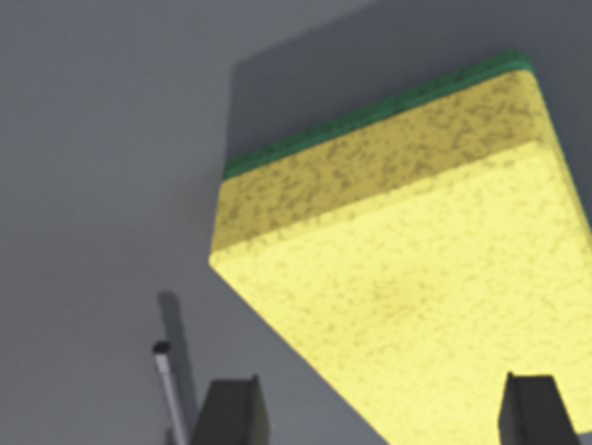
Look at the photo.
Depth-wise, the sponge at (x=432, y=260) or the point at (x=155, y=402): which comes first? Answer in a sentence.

For the sponge at (x=432, y=260) versus the point at (x=155, y=402), closer to the camera is the sponge at (x=432, y=260).

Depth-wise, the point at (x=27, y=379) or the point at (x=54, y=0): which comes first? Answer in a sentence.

For the point at (x=27, y=379) versus the point at (x=54, y=0), closer to the camera is the point at (x=54, y=0).

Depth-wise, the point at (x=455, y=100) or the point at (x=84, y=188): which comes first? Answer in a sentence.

For the point at (x=455, y=100) versus the point at (x=84, y=188), closer to the camera is the point at (x=455, y=100).

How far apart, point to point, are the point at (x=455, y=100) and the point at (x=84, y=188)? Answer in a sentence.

The distance of the point at (x=455, y=100) from the point at (x=84, y=188) is about 93 millimetres.

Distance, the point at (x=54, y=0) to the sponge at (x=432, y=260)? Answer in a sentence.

Going straight from the point at (x=54, y=0) to the sponge at (x=432, y=260) covers 90 millimetres.

